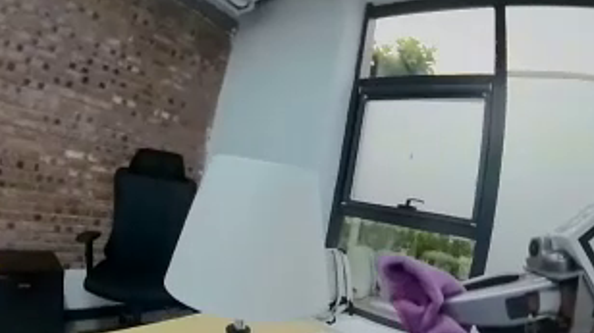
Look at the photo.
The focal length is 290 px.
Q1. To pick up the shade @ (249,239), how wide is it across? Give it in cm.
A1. roughly 17.5 cm

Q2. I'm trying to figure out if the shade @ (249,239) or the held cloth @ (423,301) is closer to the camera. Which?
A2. the held cloth

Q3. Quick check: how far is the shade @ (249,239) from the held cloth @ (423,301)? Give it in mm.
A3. roughly 183 mm

